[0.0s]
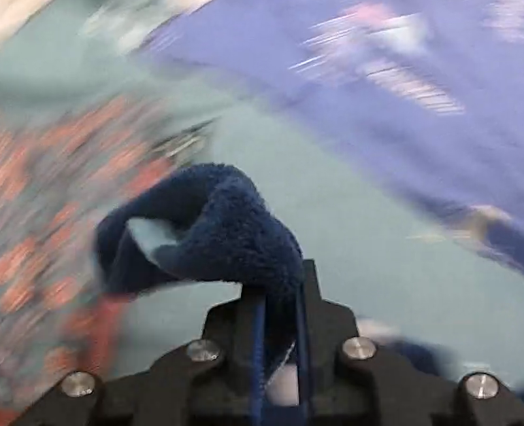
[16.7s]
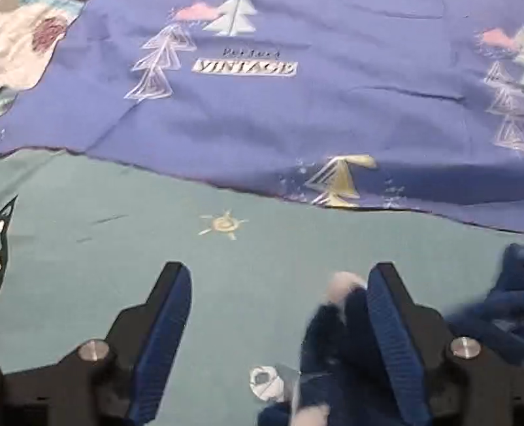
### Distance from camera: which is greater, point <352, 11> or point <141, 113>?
Point <352, 11>

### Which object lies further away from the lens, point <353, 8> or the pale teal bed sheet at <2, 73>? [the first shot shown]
Point <353, 8>

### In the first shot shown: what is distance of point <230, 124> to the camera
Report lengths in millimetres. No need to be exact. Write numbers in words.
Four hundred twelve millimetres

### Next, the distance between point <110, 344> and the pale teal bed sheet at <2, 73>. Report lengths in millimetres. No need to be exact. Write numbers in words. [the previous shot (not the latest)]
Three hundred fifty-nine millimetres

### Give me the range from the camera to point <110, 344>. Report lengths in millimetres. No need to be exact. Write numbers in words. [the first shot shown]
Two hundred forty-six millimetres

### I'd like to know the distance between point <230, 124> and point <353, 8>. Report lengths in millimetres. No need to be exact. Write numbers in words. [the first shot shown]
Four hundred fifty-eight millimetres

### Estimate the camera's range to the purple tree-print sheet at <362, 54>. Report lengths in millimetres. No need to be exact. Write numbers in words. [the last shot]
Six hundred eighteen millimetres

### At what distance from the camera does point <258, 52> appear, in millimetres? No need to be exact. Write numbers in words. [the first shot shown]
Five hundred seventy-one millimetres

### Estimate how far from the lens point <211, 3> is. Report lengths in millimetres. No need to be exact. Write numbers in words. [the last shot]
Seven hundred twelve millimetres

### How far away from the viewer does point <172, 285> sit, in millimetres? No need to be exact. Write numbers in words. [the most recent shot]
One hundred five millimetres

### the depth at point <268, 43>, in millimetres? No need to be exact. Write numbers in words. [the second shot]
Six hundred forty-two millimetres

